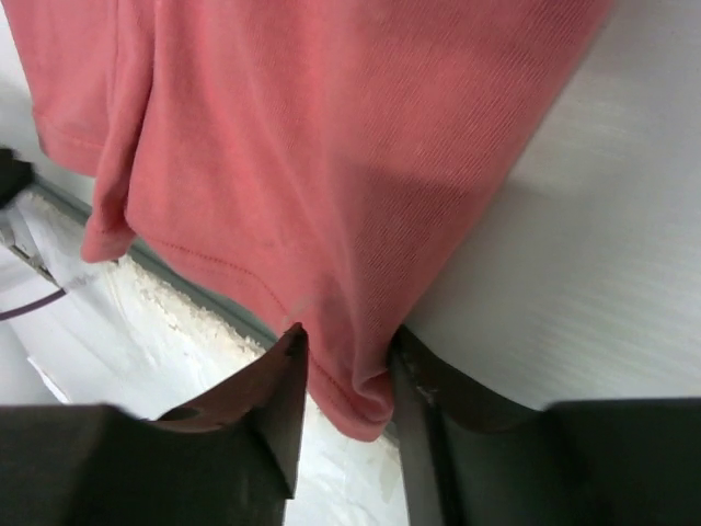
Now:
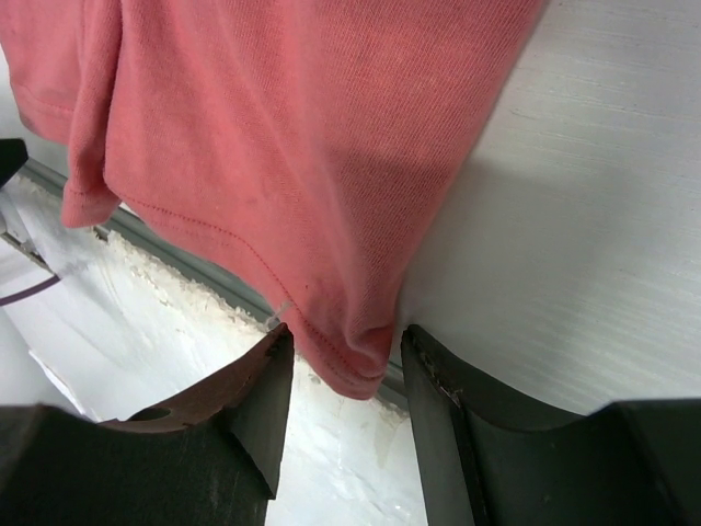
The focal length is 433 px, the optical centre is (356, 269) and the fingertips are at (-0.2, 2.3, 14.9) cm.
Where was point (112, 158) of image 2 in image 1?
[135, 199]
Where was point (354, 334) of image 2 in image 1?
[360, 380]
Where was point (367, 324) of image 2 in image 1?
[371, 372]
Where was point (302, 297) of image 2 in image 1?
[314, 338]
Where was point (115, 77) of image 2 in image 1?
[142, 126]
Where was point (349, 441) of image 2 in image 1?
[354, 473]
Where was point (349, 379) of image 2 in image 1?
[356, 421]
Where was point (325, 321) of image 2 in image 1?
[335, 364]
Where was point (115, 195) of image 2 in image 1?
[134, 232]
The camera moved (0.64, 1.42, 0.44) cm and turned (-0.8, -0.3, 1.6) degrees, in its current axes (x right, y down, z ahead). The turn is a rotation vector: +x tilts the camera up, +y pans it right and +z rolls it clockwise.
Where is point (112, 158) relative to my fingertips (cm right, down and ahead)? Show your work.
Same point in image 1: (135, 199)
Lens distortion: small
Without the rotation = (135, 199) rotated by (0.8, 0.3, -1.6) degrees = (135, 199)
Shift in y = 199 - 158 = 41 px
Pixels from centre = 199 - 269 = -70 px
Depth = (focal length * move down - pixels from centre * move ahead) / shift = (433 * 1.42 - (-70) * 0.44) / 41 = (614.86 - (-30.8)) / 41 = 645.66 / 41 = 15.7 cm
Right of the camera = (x - centre x) * depth / focal length = (112 - 356) * 15.7 / 433 = -8.8 cm
Down from the camera = (y - centre y) * depth / focal length = (158 - 269) * 15.7 / 433 = -4.0 cm
Offset = (right, down, depth) - fingertips = (-8.8, -4.0, 15.7) - (-0.2, 2.3, 14.9) = (-8.6, -6.3, 0.8) cm
If I closed now, would that point be between the fingertips? no
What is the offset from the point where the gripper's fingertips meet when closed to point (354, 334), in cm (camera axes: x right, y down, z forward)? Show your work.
Same point in image 1: (360, 380)
Lens distortion: small
Without the rotation = (360, 380) rotated by (0.8, 0.3, -1.6) degrees = (365, 373)
Shift in y = 373 - 334 = 39 px
Pixels from centre = 373 - 269 = 104 px
Depth = (focal length * move down - pixels from centre * move ahead) / shift = (433 * 1.42 - 104 * 0.44) / 39 = (614.86 - 45.76) / 39 = 569.1 / 39 = 14.6 cm
Right of the camera = (x - centre x) * depth / focal length = (354 - 356) * 14.6 / 433 = -0.1 cm
Down from the camera = (y - centre y) * depth / focal length = (334 - 269) * 14.6 / 433 = 2.2 cm
Offset = (right, down, depth) - fingertips = (-0.1, 2.2, 14.6) - (-0.2, 2.3, 14.9) = (0.1, -0.1, -0.3) cm
If I closed now, would that point be between the fingertips? yes
